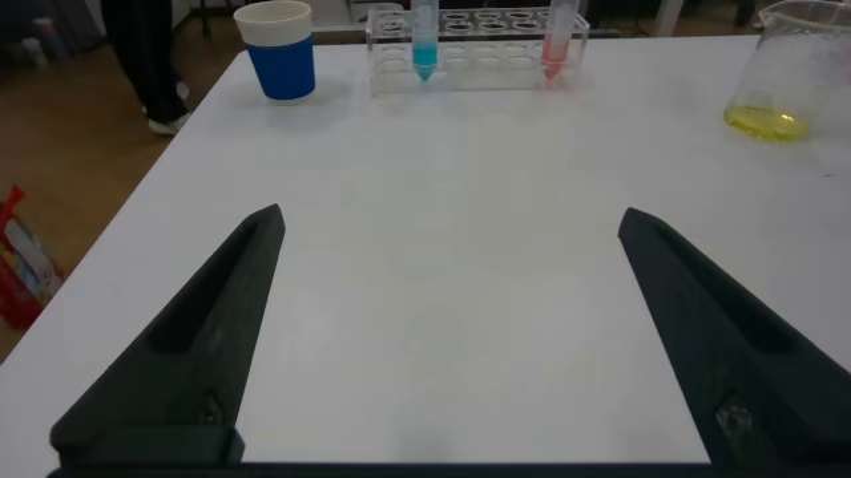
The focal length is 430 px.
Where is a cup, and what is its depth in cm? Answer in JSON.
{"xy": [263, 37], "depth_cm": 42.4}
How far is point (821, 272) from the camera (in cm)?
29.3
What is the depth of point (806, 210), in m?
0.339
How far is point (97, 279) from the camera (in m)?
0.299
